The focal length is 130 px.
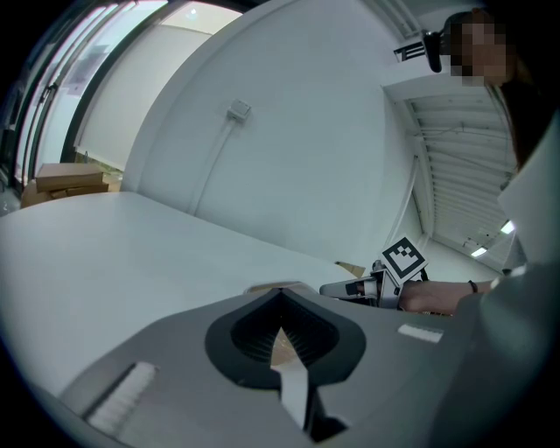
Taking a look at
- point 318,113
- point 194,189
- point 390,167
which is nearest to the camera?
point 194,189

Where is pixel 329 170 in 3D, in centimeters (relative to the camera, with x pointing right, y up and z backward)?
(31.1, 32.7, -75.0)

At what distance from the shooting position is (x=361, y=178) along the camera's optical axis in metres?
0.883

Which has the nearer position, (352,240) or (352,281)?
(352,281)

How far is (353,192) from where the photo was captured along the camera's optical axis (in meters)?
0.886

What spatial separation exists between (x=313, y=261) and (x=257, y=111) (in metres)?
0.805

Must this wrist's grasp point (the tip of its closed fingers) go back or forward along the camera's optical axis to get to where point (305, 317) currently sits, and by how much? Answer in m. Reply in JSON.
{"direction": "back", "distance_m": 0.039}

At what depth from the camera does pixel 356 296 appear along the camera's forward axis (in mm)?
194

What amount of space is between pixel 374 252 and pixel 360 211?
695mm

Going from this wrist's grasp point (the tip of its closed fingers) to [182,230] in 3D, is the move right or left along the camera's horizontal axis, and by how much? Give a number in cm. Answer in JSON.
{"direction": "left", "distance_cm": 32.5}

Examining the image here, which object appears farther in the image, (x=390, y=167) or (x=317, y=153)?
(x=390, y=167)

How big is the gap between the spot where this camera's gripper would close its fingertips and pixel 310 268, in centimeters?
50.6

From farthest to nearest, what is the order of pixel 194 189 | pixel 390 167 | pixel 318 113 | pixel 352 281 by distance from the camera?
1. pixel 390 167
2. pixel 318 113
3. pixel 194 189
4. pixel 352 281

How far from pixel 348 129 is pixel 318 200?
55.2cm

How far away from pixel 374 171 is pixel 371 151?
6.79 inches

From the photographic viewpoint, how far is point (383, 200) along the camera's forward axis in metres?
1.098

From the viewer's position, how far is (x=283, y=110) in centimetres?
55.2

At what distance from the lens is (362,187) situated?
91.2cm

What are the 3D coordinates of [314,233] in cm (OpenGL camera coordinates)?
(23.5, -6.5, -84.7)

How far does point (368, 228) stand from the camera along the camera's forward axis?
1103mm

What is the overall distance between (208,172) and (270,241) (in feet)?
1.546

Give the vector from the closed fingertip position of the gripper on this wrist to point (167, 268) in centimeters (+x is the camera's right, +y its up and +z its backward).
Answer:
(-25.7, -4.7, -12.6)

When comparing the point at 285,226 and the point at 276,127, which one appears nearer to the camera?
the point at 276,127

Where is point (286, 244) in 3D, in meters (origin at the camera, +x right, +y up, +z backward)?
(0.047, -0.129, -0.789)

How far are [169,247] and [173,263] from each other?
0.062 m

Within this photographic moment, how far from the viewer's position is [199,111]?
0.421m

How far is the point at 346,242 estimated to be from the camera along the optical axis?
1020 mm
